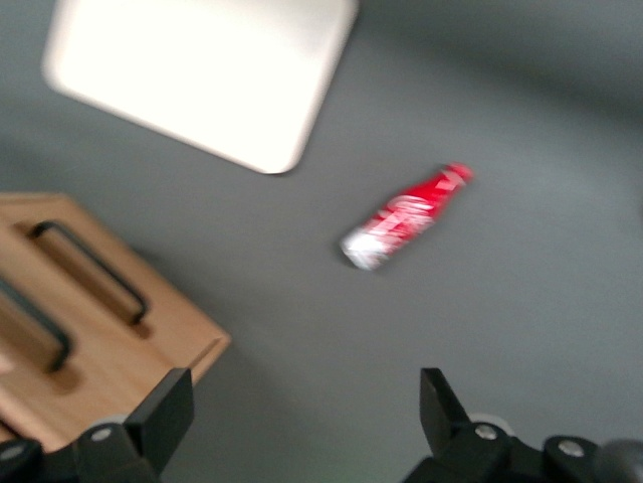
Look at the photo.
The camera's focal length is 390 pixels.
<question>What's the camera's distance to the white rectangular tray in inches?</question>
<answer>Depth: 21.2 inches.</answer>
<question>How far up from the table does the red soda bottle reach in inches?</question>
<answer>Its top is 1.6 inches up.</answer>
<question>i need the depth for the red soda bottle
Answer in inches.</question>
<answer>It's about 20.5 inches away.</answer>
